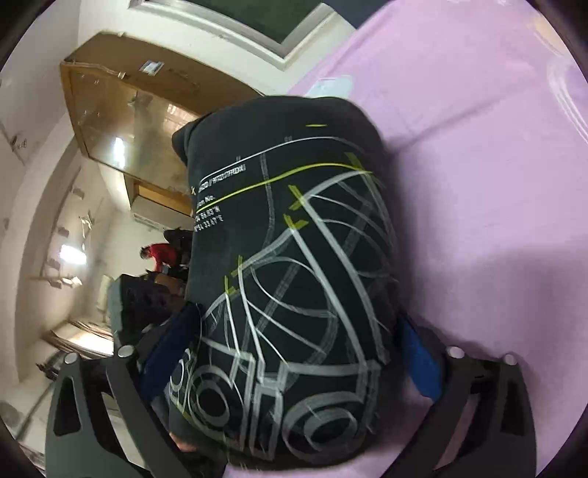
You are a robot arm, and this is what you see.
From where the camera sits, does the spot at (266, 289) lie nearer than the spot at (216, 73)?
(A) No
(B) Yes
(B) Yes
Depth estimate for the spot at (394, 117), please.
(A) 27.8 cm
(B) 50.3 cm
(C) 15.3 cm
(C) 15.3 cm
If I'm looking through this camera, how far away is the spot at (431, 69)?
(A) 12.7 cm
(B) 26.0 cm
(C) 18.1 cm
(A) 12.7 cm
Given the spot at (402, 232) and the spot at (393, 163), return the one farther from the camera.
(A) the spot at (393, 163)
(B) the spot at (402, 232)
(A) the spot at (393, 163)
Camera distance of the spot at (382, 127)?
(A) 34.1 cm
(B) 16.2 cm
(B) 16.2 cm
